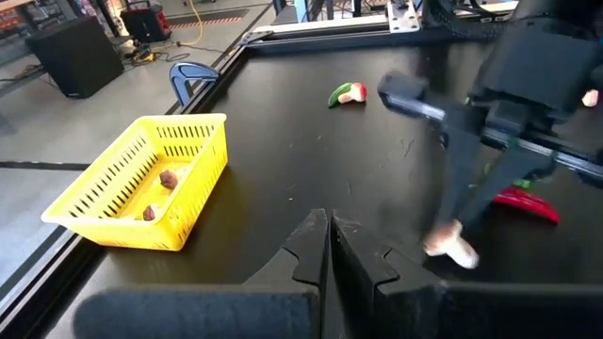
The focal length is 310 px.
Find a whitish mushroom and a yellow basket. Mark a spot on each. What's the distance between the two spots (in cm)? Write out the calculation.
Whitish mushroom: at (445, 243), depth ≈ 20.7 cm
Yellow basket: at (176, 142), depth ≈ 35.3 cm
Difference across the image ≈ 25.7 cm
Depth difference = 35.3 - 20.7 = 14.6 cm
Distance = √(difference across the image² + depth difference²) = √(25.7² + 14.6²) = 29.6 cm
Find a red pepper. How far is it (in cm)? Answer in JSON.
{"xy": [513, 197], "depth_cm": 23.8}
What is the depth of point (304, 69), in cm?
51.3
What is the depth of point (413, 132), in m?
0.341
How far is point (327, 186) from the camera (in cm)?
29.8
